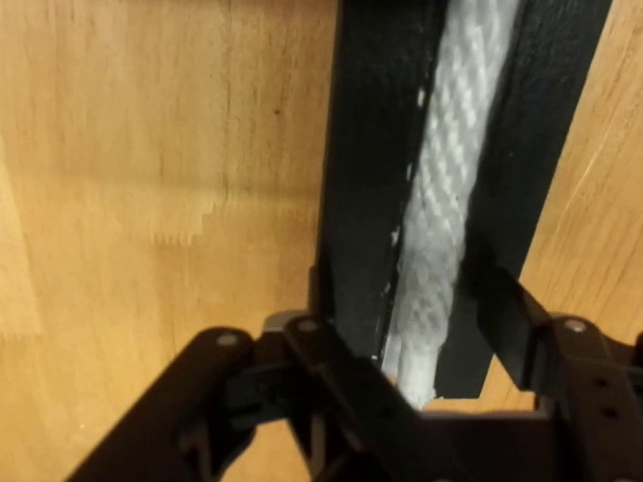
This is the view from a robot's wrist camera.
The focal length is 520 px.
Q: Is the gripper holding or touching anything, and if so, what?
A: Apparently the rope's end
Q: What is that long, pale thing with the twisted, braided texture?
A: It looks like a piece of thick white or grey rope.
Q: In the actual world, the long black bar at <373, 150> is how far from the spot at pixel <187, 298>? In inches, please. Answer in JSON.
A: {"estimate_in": 5.3}
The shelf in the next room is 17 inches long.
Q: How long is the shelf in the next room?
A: The shelf in the next room is 17 inches long.
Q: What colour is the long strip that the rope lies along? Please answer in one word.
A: Black
